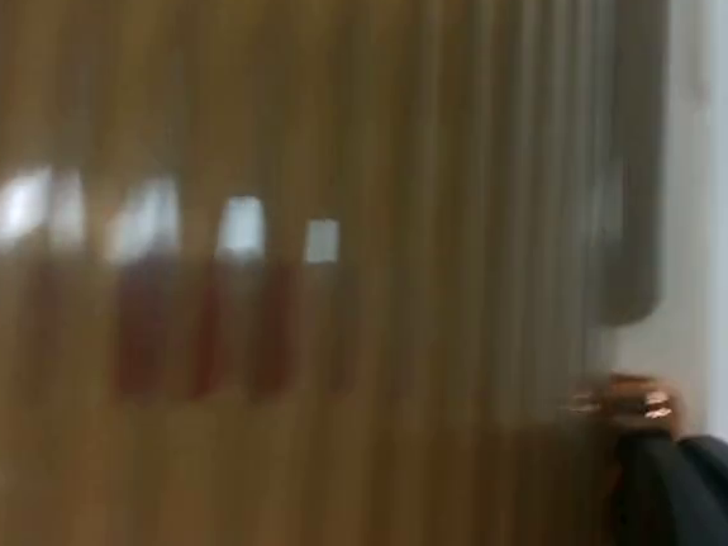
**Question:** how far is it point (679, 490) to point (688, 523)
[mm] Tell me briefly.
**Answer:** About 8 mm, straight-line.

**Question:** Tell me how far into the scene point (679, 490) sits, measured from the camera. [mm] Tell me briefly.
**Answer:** About 98 mm.

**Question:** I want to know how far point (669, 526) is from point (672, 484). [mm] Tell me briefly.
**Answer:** roughly 9 mm

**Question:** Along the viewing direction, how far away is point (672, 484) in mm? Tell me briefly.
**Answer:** Depth: 99 mm.

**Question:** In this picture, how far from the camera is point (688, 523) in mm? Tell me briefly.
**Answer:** Depth: 90 mm.

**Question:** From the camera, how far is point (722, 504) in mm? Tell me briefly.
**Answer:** Somewhere near 96 mm.

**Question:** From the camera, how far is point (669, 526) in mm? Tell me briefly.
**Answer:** About 92 mm.

